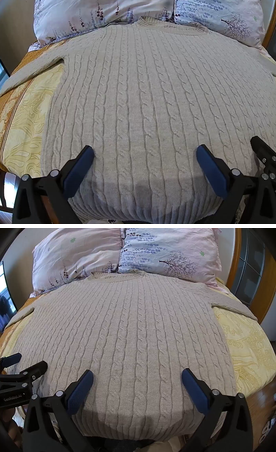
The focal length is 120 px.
Relative to the camera, the spot at (97, 114) sits at a depth of 0.134 metres.
From the lens, the spot at (41, 123) is about 0.137 metres away.
The spot at (98, 110) appears at a camera distance of 0.137 metres.
As far as I can tell, the spot at (235, 126) is 0.113 metres from the camera.
From the spot at (156, 128) to the spot at (98, 110) it is 0.068 metres.
